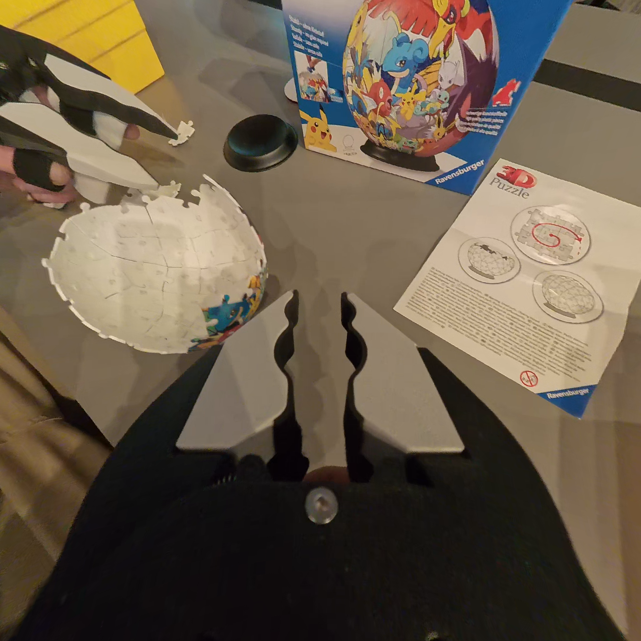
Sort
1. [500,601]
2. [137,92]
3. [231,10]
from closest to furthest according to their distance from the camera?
1. [500,601]
2. [137,92]
3. [231,10]

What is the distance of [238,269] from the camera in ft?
0.682

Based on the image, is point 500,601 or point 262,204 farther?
point 262,204

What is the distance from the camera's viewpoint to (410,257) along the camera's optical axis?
24.9 centimetres

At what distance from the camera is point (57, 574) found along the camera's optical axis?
0.145 feet

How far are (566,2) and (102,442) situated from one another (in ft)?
1.495

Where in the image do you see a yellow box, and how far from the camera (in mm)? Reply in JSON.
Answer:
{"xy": [86, 41], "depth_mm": 325}

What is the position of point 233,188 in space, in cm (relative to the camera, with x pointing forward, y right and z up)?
(30.5, -9.8, 15.0)

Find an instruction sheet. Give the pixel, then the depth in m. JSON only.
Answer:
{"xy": [520, 277], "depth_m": 0.228}

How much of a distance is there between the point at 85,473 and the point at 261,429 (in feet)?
0.870

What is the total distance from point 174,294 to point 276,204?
0.146m

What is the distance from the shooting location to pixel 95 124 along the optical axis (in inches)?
9.54

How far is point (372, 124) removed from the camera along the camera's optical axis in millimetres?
252

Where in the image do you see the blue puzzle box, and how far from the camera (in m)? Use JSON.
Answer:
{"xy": [399, 79], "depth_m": 0.213}

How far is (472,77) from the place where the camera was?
0.623 feet

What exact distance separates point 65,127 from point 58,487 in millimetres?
277

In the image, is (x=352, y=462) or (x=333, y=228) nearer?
(x=352, y=462)

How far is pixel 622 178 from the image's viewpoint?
10.10 inches

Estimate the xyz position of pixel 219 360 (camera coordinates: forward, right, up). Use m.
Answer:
(0.088, -0.033, -0.013)

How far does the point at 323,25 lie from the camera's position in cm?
20.6
